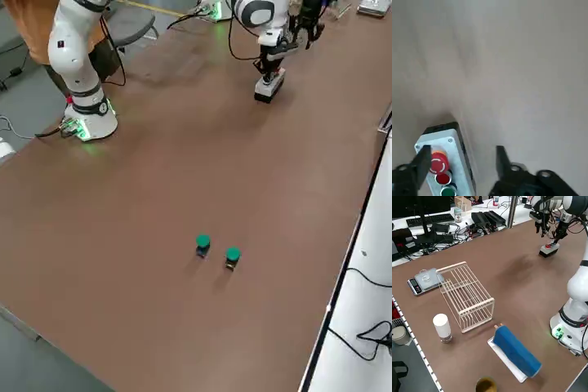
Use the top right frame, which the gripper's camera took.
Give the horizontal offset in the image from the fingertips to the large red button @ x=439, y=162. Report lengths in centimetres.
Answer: left 4.7
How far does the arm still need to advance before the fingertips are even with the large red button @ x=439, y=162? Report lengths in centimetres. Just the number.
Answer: 8.9
